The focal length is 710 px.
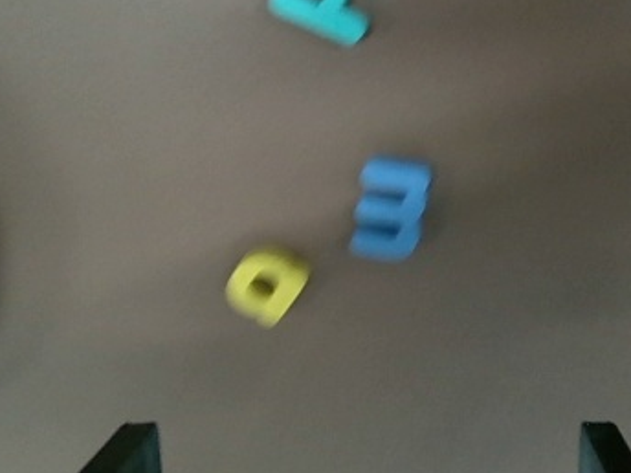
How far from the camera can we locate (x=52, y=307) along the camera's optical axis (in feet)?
0.964

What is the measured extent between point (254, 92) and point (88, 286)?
10.3 centimetres

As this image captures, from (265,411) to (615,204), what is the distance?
0.165 m

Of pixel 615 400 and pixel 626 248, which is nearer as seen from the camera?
pixel 626 248

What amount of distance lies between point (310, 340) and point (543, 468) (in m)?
0.119

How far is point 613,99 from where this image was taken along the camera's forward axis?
0.764 feet

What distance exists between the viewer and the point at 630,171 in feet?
0.799

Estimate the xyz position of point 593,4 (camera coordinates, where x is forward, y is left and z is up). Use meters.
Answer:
(0.219, -0.091, 0.077)

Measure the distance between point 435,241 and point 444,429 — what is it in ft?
0.293

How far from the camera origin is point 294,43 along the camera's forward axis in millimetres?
237

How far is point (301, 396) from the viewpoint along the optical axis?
30.3cm

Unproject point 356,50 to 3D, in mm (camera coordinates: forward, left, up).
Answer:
(236, -14, 63)

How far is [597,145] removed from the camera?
24.1 cm

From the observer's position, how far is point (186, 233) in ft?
0.899

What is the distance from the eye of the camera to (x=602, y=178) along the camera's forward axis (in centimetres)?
24.6

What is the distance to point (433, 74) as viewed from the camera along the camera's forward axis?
0.775 ft

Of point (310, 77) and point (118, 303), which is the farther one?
point (118, 303)

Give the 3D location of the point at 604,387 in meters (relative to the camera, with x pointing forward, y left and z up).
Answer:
(0.286, -0.119, -0.063)

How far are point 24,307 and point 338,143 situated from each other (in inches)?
5.51

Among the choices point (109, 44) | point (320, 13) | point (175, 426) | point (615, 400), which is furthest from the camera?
point (175, 426)

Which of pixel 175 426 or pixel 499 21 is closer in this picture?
pixel 499 21

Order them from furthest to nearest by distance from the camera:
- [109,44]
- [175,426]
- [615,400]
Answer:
1. [175,426]
2. [615,400]
3. [109,44]

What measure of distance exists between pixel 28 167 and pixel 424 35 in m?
0.149
